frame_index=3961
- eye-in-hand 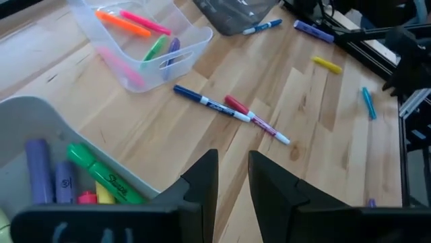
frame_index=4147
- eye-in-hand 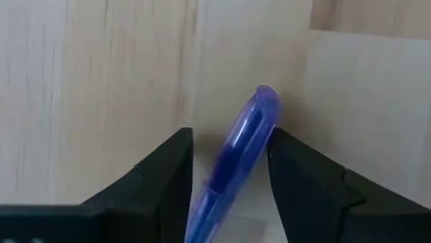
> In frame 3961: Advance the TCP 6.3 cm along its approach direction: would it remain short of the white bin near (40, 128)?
yes
